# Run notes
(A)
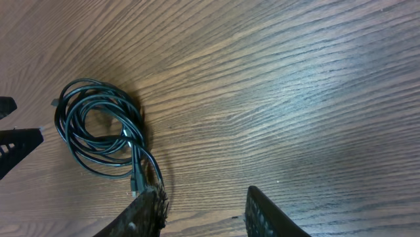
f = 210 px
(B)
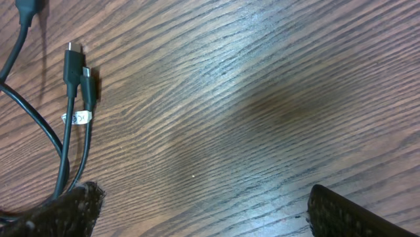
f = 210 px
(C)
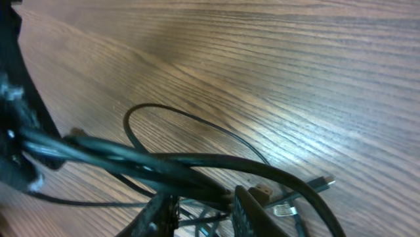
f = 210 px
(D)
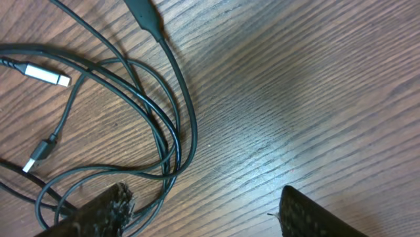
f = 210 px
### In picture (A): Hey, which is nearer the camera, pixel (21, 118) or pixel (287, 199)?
Pixel (287, 199).

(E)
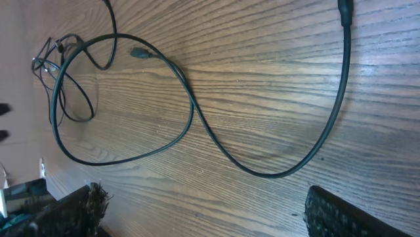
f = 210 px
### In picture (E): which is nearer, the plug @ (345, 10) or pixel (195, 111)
The plug @ (345, 10).

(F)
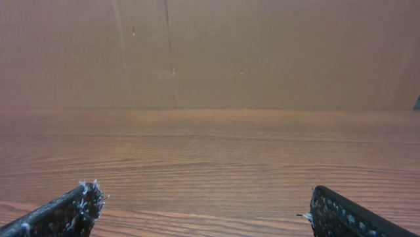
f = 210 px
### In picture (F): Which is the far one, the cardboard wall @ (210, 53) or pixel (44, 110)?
Pixel (44, 110).

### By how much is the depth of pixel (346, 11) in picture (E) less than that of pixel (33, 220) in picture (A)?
243 mm.

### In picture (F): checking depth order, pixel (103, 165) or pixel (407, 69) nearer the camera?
Pixel (103, 165).

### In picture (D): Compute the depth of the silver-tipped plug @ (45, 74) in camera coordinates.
165 mm.

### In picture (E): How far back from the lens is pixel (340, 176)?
176 mm.

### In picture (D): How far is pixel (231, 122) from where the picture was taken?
172 mm.

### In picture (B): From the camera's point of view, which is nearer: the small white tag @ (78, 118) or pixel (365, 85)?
Pixel (365, 85).

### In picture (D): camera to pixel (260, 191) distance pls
195 mm.

